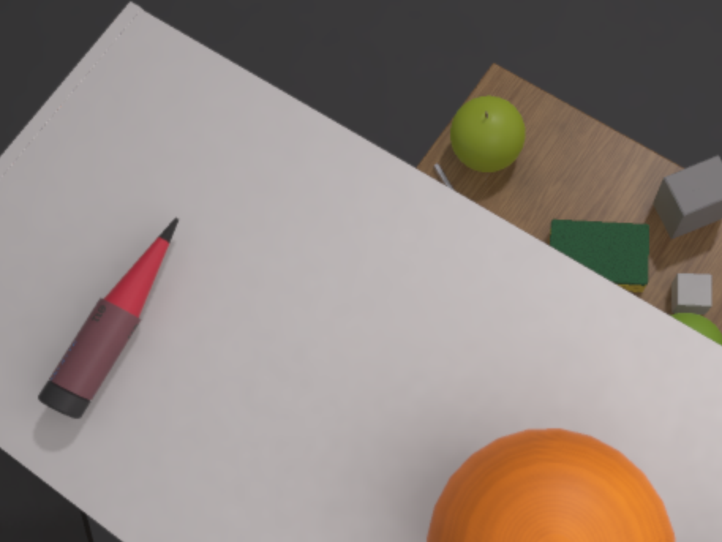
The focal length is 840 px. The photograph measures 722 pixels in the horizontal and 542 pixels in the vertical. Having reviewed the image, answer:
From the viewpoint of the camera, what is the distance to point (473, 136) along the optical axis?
32.52 inches

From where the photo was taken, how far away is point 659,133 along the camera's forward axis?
1560mm

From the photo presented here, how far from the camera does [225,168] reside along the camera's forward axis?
387 mm

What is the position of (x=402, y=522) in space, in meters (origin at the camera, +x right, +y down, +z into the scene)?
(0.016, 0.099, 0.325)

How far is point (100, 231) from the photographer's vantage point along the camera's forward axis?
1.272 feet

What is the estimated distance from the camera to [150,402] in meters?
0.358

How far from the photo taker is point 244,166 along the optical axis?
386 mm

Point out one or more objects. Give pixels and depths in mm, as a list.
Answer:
- marker (105, 334): 352 mm
- block (695, 196): 766 mm

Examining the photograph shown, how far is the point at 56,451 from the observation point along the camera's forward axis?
359 mm

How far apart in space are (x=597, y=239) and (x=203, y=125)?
0.515 m

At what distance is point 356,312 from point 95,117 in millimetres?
159

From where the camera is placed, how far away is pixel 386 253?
1.184 ft

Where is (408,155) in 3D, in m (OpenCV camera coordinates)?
(0.094, -0.225, 1.635)
